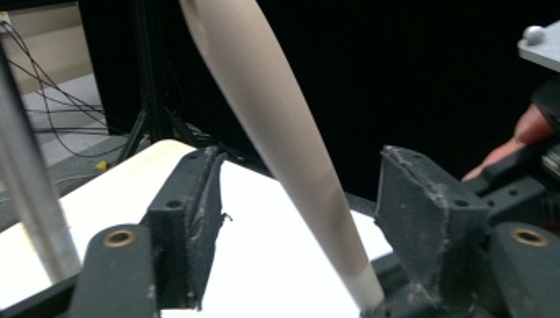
[request] Given point [238, 189] and point [115, 236], return the one farther from the camera.
[reply] Point [238, 189]
[request] Estimate depth: point [72, 20]. A rough figure will do.
[reply] 144 cm
[request] Identify the one closer to the camera: point [456, 272] or point [135, 202].
[reply] Point [456, 272]
[request] Is point [275, 133] less than 20 cm out from the lens? Reply YES or NO.
[reply] YES
